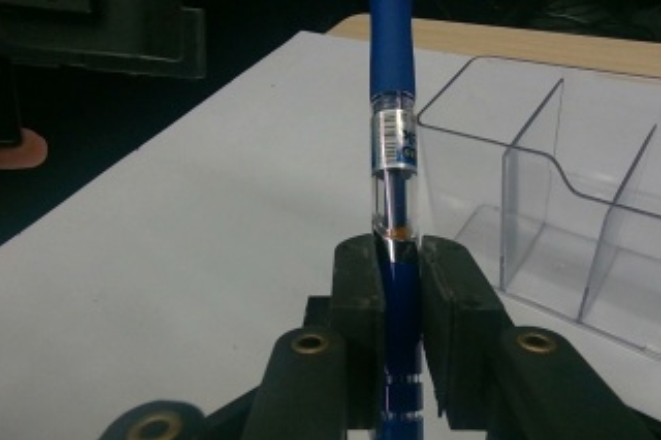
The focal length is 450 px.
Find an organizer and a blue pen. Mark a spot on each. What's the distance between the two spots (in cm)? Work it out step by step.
Organizer: pixel (604, 172), depth: about 21.8 cm
Blue pen: pixel (393, 127), depth: about 9.2 cm
Offset in the image plane: about 11.3 cm
Depth offset = 21.8 - 9.2 = 12.6 cm
Straight-line distance = sqrt(offset in the image plane^2 + depth offset^2) = sqrt(11.3^2 + 12.6^2) = 16.9 cm
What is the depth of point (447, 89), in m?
0.204
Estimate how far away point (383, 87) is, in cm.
9.4
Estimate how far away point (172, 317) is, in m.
0.286
